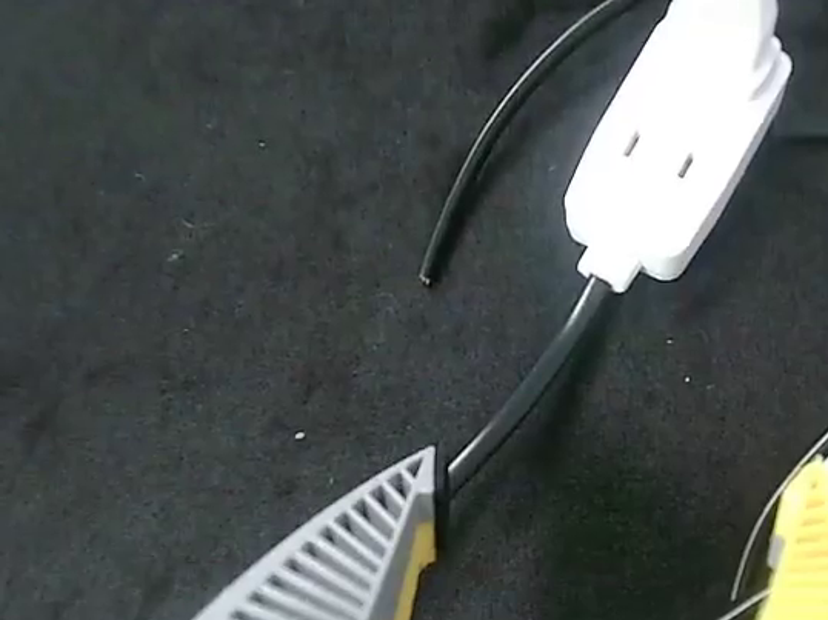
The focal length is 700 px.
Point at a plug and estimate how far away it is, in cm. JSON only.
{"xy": [679, 134], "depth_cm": 14.2}
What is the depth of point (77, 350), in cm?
18.9
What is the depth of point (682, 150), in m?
0.141
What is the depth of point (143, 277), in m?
0.190
